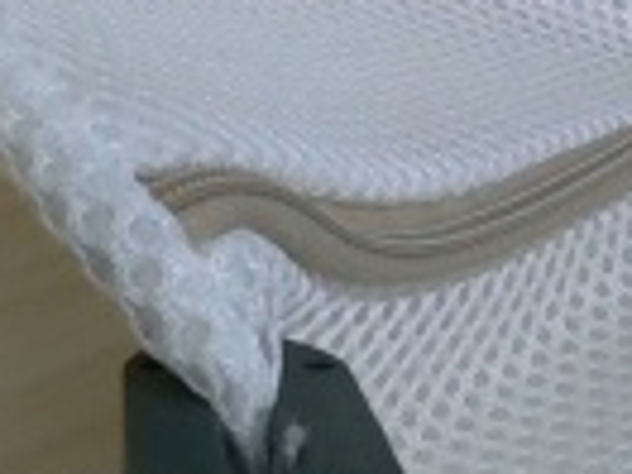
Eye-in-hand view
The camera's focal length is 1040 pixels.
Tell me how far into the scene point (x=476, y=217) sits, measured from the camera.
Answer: 7 inches
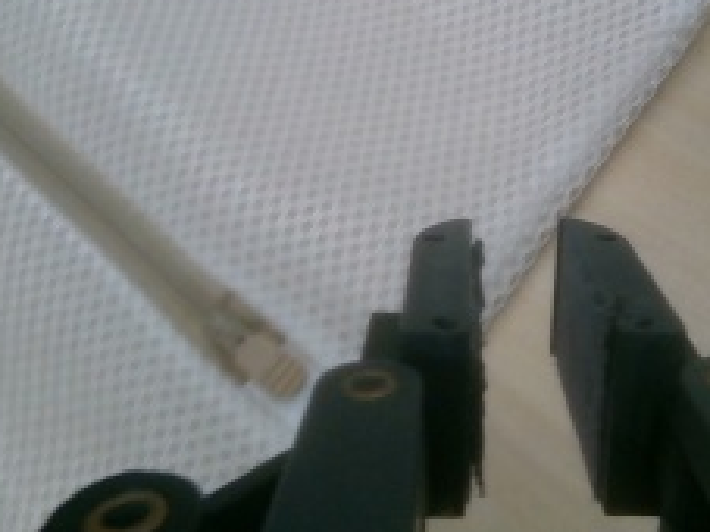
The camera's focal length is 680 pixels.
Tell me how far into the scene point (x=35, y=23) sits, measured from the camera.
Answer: 9 inches
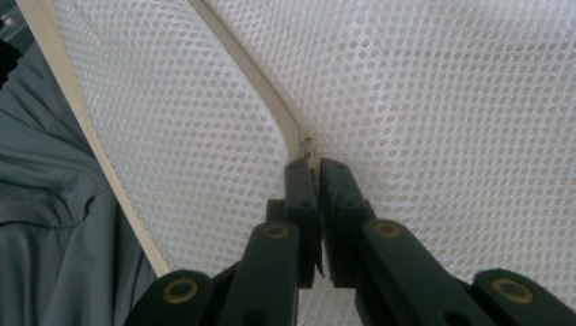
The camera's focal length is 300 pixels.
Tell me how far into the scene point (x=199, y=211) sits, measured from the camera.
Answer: 4 inches
